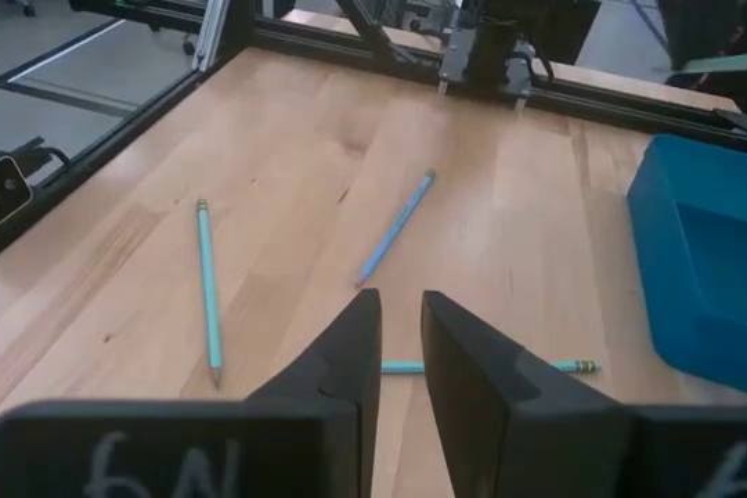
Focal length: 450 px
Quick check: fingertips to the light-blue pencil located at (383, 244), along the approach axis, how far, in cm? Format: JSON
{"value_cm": 27.0}
